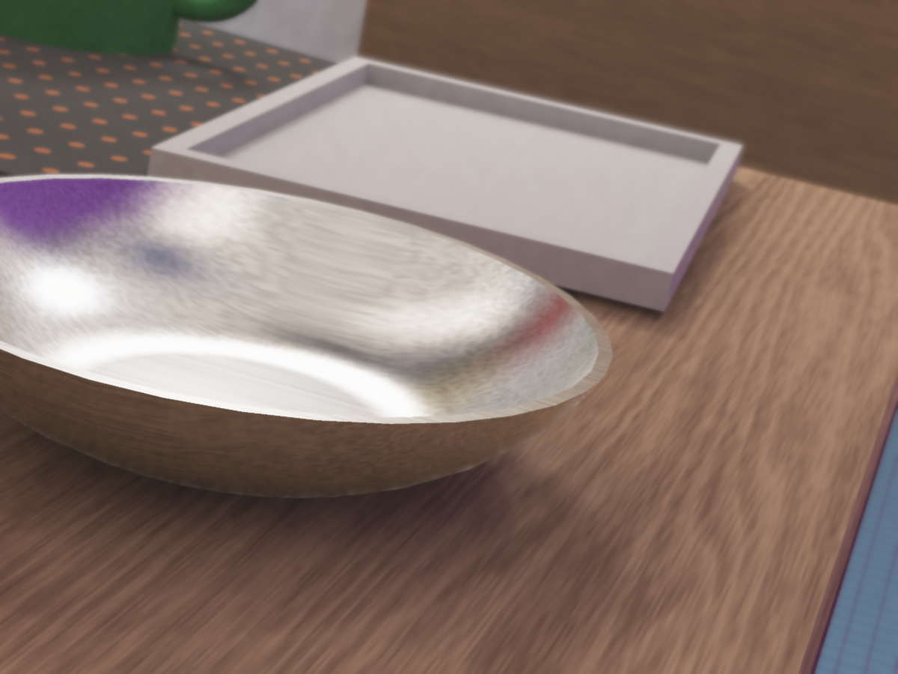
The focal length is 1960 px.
<question>How far from the camera would you say the tray seen at (x=478, y=171) is in mm? Roughly is fine. Digits only.</question>
<answer>670</answer>
<question>At what distance from the camera does the bowl seen at (x=272, y=338) appear in mm? Roughly is fine. Digits only.</question>
<answer>461</answer>
<question>Report the depth value at pixel (x=354, y=73). Answer in mm. Roughly is fine. Digits only.</question>
<answer>761</answer>
<question>Find the depth of pixel (x=401, y=413). Answer in mm. Roughly is fine. Digits only.</question>
<answer>435</answer>
